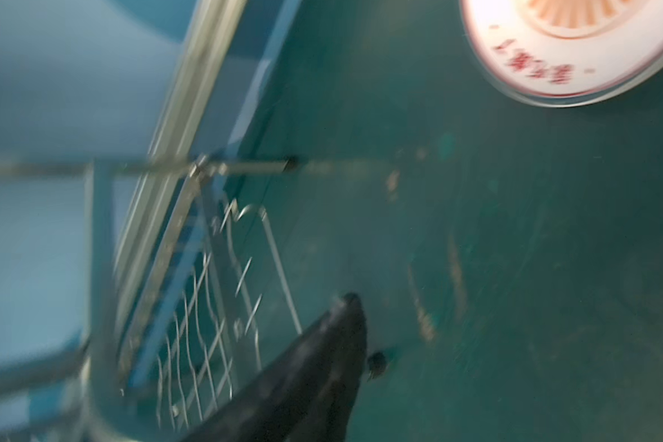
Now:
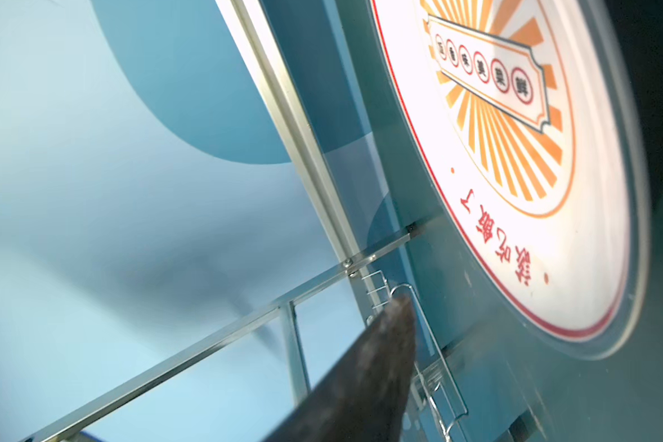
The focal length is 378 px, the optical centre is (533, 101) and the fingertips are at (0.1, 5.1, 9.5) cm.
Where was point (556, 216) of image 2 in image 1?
[620, 25]
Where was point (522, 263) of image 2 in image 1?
[560, 73]
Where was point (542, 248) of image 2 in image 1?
[591, 55]
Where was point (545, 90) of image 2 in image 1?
out of view
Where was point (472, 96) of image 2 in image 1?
out of view
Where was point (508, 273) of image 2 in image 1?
[541, 83]
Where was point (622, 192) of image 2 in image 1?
out of view
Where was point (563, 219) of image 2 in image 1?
[627, 25]
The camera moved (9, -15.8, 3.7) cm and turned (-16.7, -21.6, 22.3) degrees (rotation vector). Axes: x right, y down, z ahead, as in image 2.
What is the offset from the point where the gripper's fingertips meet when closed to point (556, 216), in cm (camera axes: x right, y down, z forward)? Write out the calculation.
Match in image 1: (620, 25)
Lens distortion: small
Without the rotation = (620, 25) rotated by (16.7, 21.6, -22.3) degrees = (739, -196)
Disparity in y = -196 − 216 = -412 px
Pixels from centre = -196 − 101 = -297 px
Depth = (focal length × move down − pixels from centre × move ahead) ÷ disparity = (378 × (-15.8) − (-297) × 3.7) ÷ (-412) = (-5972.4 − (-1098.9)) ÷ (-412) = -4873.5 ÷ (-412) = 11.8 cm
Right of the camera ≈ 0.7 cm
Down from the camera ≈ 3.4 cm
Offset = (right, down, depth) − fingertips = (0.7, 3.4, 11.8) − (0.1, 5.1, 9.5) = (0.6, -1.7, 2.3) cm
Between the fingers? no
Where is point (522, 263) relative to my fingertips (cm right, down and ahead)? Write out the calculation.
Match in image 1: (560, 73)
Lens distortion: small
Without the rotation = (560, 73) rotated by (16.7, 21.6, -22.3) degrees = (680, -92)
Disparity in y = -92 − 263 = -355 px
Pixels from centre = -92 − 101 = -193 px
Depth = (focal length × move down − pixels from centre × move ahead) ÷ disparity = (378 × (-15.8) − (-193) × 3.7) ÷ (-355) = (-5972.4 − (-714.1)) ÷ (-355) = -5258.3 ÷ (-355) = 14.8 cm
Right of the camera ≈ -0.5 cm
Down from the camera ≈ 5.9 cm
Offset = (right, down, depth) − fingertips = (-0.5, 5.9, 14.8) − (0.1, 5.1, 9.5) = (-0.6, 0.8, 5.3) cm
Between the fingers? no
